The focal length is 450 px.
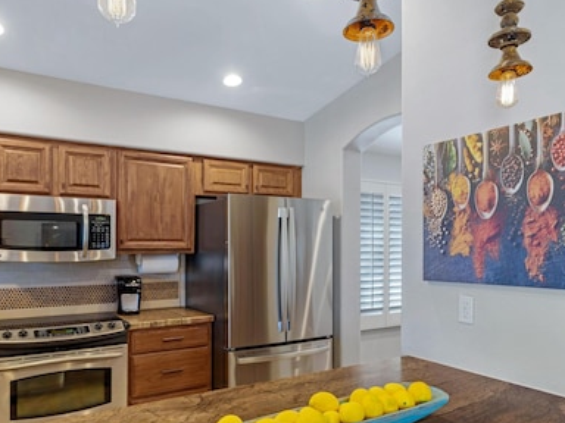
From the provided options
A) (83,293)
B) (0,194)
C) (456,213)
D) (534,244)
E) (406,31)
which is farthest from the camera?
(83,293)

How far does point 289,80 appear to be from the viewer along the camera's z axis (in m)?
3.51

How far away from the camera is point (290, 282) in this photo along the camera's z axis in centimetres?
336

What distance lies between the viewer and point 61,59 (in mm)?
2940

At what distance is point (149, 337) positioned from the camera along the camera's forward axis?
306 centimetres

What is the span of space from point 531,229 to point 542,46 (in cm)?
67

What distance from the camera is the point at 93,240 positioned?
306 cm

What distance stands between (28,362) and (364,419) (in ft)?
7.64

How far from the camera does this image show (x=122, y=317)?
317 cm

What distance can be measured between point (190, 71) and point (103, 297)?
5.97 ft

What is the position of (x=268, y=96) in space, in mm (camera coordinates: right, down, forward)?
(-112, -905, 3672)

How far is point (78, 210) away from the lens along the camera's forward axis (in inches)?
119

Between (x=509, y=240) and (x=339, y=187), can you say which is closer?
(x=509, y=240)

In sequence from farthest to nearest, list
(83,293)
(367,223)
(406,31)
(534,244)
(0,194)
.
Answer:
(367,223) > (83,293) > (0,194) > (406,31) > (534,244)

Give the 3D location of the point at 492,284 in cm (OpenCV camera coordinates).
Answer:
(82, 29, 176)

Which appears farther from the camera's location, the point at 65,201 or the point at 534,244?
the point at 65,201

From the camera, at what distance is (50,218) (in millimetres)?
2956

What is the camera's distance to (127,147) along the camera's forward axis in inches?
132

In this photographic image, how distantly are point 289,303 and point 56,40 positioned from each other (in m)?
2.28

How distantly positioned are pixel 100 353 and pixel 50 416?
1.54 feet

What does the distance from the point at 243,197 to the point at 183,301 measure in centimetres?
116

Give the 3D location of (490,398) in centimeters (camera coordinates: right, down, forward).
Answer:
(64, 58, 136)

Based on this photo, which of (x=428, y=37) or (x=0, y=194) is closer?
(x=428, y=37)
